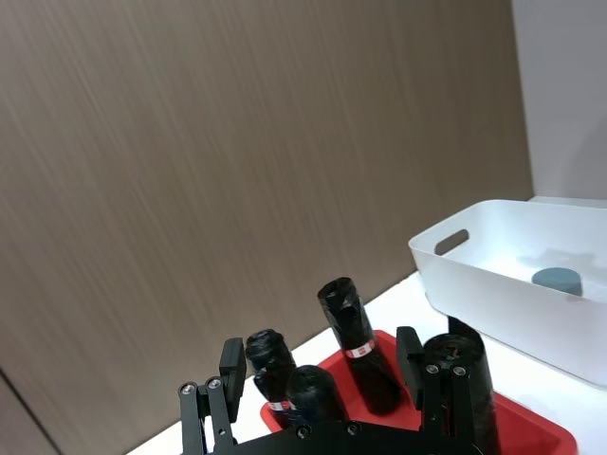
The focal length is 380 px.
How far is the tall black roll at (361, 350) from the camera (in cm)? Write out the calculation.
Actual size ≈ 16.2 cm
Opposite edges: (331, 281), (389, 411)
Size in the image = √((389 - 331)² + (411 - 281)²) = 142 px
Distance = focal length × actual size / size in the image = 380 × 16.2 / 142 = 43.4 cm
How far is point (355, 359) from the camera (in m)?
0.406
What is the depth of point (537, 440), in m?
0.298
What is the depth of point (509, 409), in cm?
31.6
